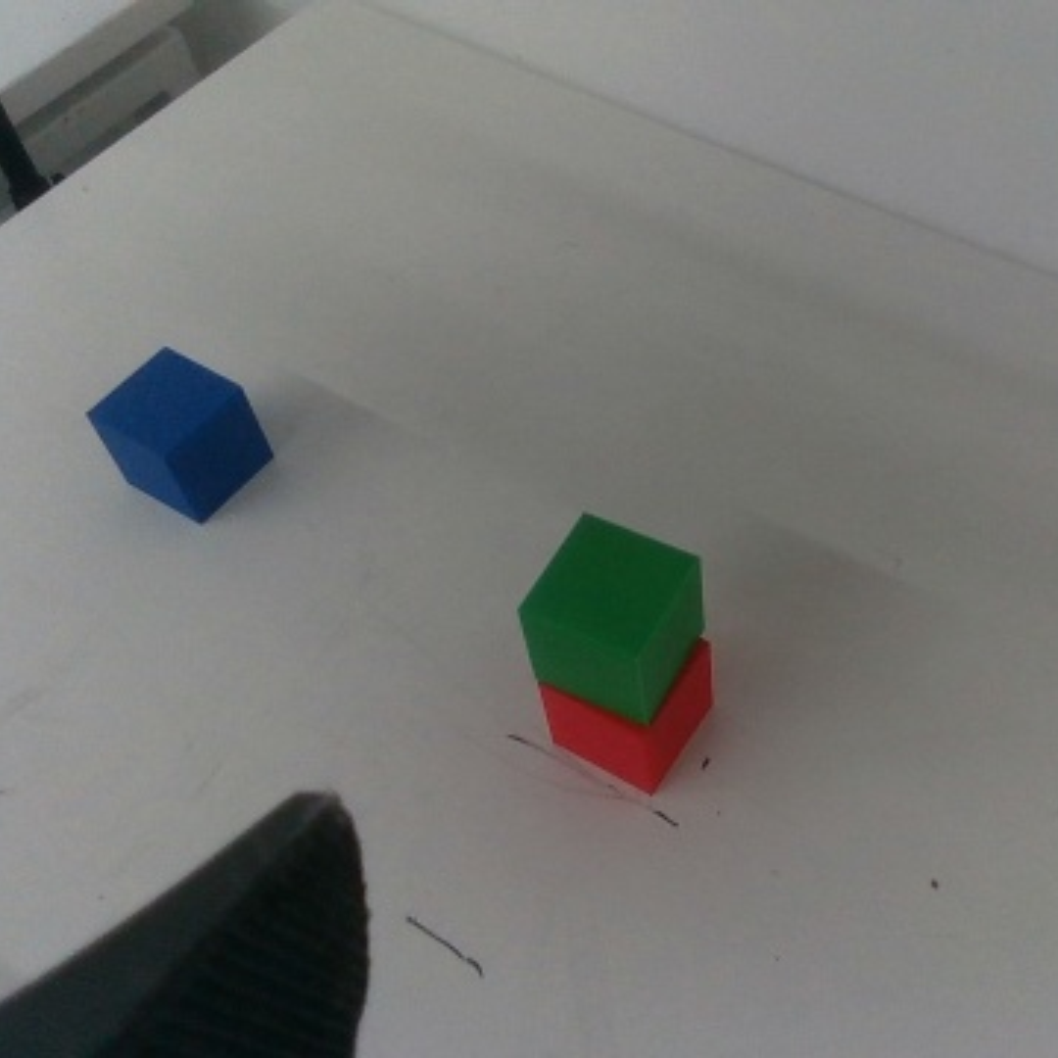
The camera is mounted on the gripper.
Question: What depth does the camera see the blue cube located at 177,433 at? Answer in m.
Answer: 0.597 m

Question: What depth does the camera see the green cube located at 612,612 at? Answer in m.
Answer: 0.470 m

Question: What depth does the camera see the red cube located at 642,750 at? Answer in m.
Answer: 0.513 m

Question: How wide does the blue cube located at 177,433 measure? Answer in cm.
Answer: 7.0 cm

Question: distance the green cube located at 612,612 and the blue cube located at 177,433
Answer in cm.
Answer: 24.9 cm

